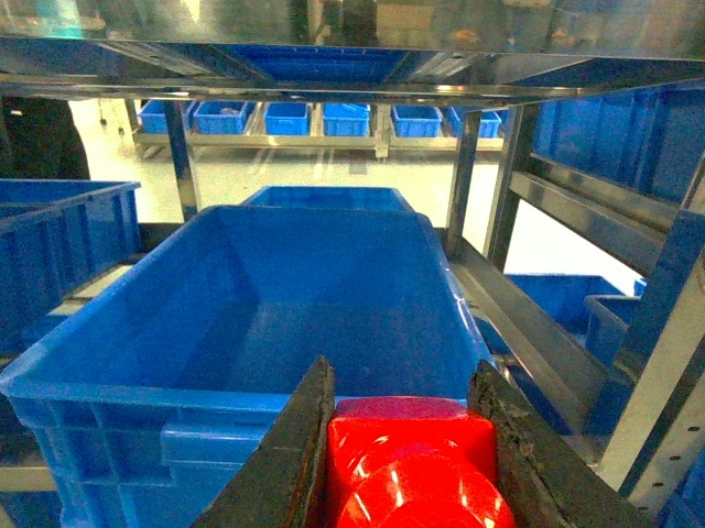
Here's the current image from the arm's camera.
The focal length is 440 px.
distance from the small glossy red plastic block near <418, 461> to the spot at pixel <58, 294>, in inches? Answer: 34.2 in
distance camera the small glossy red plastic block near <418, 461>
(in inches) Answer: 2.7 in
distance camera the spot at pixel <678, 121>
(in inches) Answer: 23.8 in
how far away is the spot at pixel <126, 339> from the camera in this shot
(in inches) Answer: 15.9 in
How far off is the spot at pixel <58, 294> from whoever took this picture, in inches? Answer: 30.0 in
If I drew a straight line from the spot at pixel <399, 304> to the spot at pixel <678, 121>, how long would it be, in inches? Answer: 18.4 in
